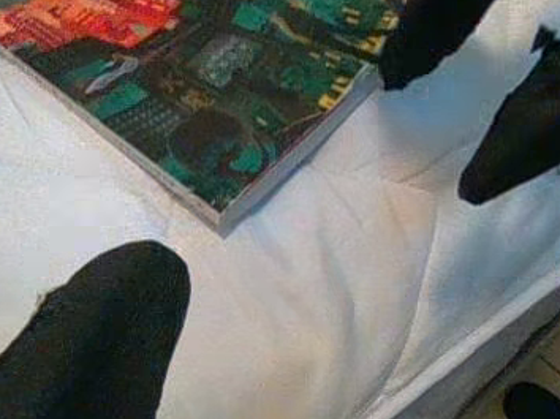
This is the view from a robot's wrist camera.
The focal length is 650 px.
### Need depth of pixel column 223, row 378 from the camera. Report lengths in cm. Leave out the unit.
24.7

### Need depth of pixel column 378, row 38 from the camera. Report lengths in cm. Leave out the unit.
28.7

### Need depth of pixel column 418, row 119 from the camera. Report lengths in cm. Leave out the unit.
28.6

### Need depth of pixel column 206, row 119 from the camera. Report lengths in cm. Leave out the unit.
27.6

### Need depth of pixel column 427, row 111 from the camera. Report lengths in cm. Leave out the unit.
28.7

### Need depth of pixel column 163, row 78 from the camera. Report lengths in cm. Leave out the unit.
28.8

